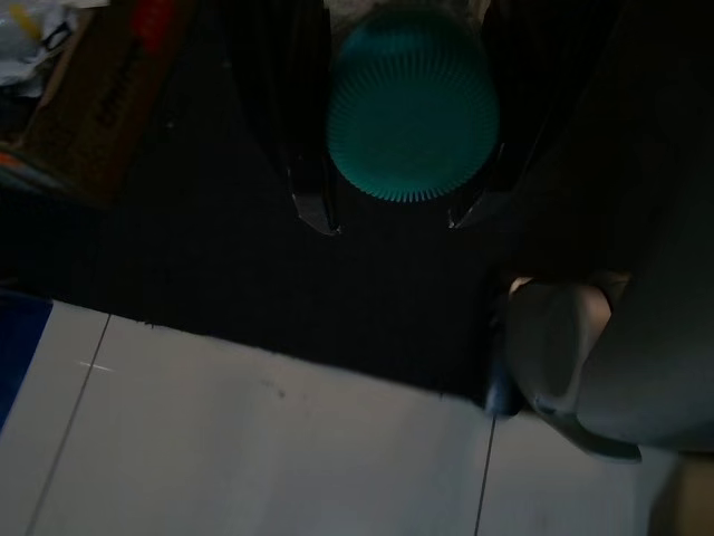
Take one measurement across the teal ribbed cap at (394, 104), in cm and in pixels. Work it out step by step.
Real span ≈ 2.8 cm
Opposite edges: (328, 104), (498, 104)
Apparent span = 498 - 328 = 170 px
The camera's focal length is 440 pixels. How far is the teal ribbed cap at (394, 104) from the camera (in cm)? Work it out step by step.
Distance from the camera = focal length · real span / apparent span = 440 · 2.8 / 170 = 7.2 cm
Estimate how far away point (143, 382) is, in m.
0.587
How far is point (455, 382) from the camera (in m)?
0.572
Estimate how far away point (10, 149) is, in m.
0.436
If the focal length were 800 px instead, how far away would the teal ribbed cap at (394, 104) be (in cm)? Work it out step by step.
Distance from the camera = focal length · real span / apparent span = 800 · 2.8 / 170 = 13.2 cm
